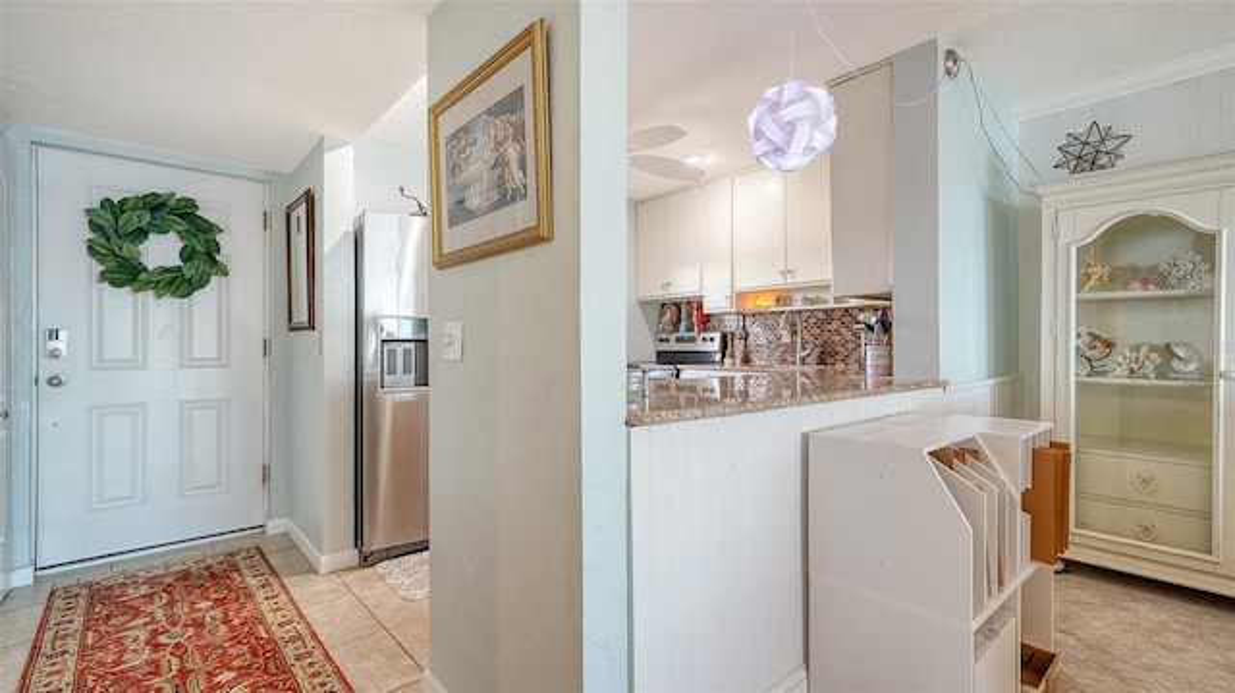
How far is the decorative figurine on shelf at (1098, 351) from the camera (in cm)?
263.7
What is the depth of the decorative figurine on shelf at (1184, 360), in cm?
243.0
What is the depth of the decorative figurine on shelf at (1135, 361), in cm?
255.7
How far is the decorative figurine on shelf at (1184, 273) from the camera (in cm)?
240.6
